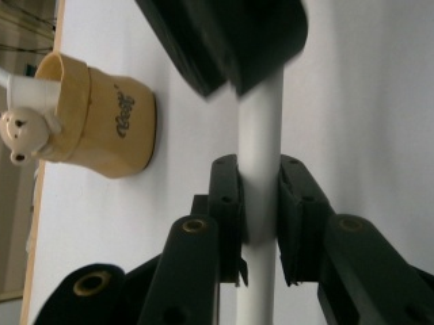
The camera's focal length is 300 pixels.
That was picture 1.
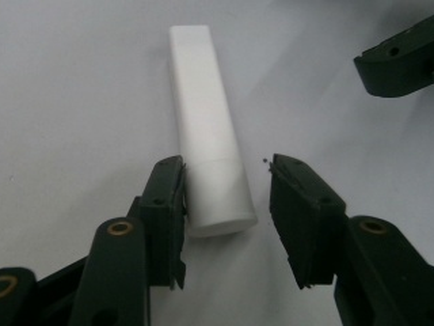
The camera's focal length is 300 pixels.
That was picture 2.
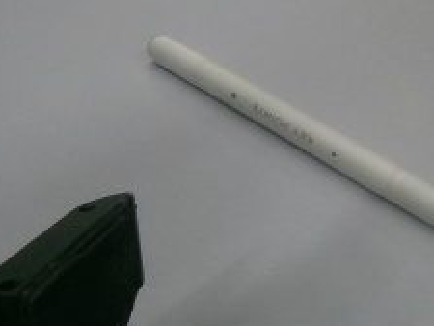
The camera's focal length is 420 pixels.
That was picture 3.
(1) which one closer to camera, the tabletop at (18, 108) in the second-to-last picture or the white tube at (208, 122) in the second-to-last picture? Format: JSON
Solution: {"result": "white tube"}
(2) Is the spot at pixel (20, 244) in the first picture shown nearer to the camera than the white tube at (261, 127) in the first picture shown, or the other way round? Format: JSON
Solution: {"result": "white tube at (261, 127) in the first picture shown"}
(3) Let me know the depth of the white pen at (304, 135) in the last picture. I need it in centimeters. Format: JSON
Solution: {"result_cm": 16}
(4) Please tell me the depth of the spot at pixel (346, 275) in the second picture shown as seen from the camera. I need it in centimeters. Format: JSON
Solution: {"result_cm": 7}
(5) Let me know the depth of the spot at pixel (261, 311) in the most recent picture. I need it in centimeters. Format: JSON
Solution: {"result_cm": 13}
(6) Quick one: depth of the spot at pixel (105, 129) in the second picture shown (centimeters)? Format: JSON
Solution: {"result_cm": 12}
